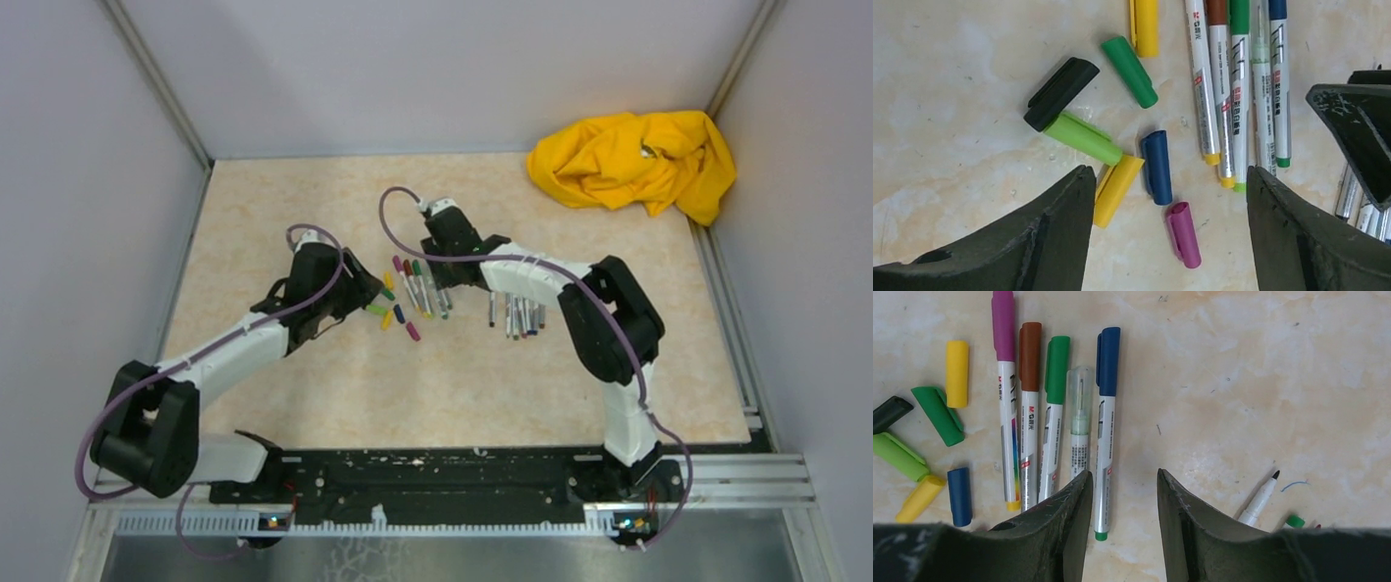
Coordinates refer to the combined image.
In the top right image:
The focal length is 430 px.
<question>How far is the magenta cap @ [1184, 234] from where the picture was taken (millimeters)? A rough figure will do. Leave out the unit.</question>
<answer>250</answer>
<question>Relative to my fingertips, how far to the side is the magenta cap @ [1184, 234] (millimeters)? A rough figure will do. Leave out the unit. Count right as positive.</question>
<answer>9</answer>
